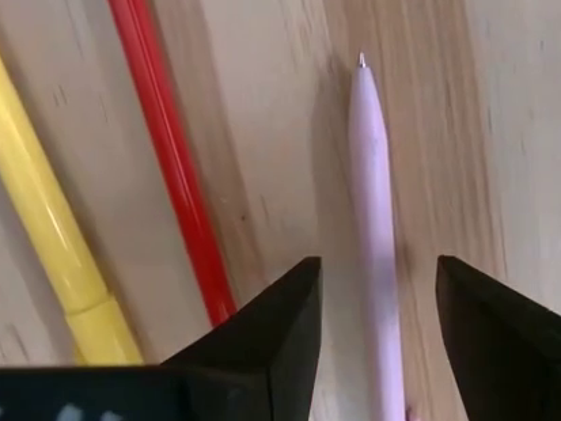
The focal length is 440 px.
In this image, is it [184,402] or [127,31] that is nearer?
[184,402]

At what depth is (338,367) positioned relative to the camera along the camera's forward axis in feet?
0.405

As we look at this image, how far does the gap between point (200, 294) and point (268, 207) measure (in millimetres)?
30

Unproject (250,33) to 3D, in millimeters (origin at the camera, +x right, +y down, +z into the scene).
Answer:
(-6, -40, 100)

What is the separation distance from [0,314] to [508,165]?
5.34 inches

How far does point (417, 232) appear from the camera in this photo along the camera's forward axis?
0.110m

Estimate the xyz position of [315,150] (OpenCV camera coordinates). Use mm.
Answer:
(9, -15, 106)

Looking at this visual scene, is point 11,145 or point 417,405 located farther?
point 417,405

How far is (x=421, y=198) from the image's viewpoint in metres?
0.107

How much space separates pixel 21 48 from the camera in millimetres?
105

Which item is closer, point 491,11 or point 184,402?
point 184,402

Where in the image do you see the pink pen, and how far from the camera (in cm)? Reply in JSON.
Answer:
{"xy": [375, 212], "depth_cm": 10.4}

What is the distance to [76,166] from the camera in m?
0.112

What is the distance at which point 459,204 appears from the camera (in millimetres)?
107

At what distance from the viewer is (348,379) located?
0.124 m

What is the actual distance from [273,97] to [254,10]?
0.063ft

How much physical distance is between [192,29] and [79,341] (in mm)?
80

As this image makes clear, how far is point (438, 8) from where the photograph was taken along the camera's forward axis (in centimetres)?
9.5
